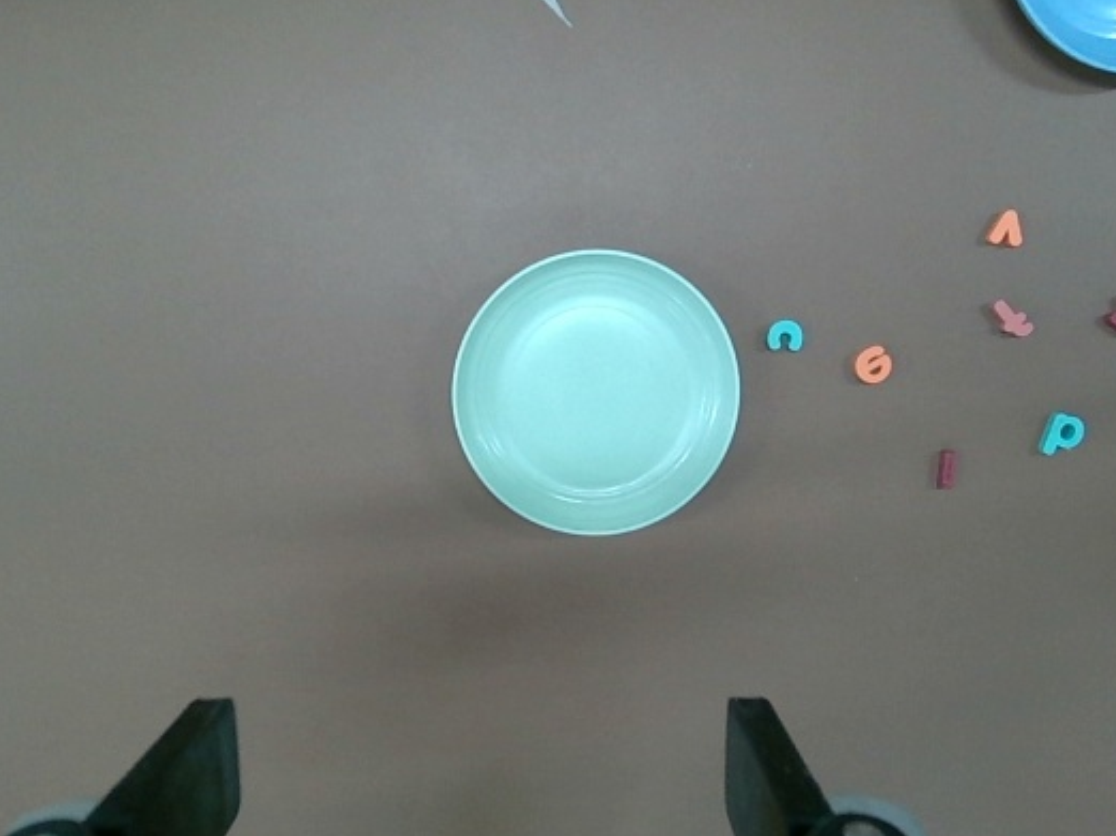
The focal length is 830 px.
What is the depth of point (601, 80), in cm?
56.7
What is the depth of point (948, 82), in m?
0.570
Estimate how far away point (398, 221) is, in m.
0.578
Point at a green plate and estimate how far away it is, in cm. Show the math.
Position in the image: (597, 394)
Edges: (452, 393), (740, 393)
Span in the image = 740 - 452 = 288 px
Actual span ≈ 19.8 cm
Depth = focal length × actual span / span in the image = 830 × 19.8 / 288 = 57.1 cm
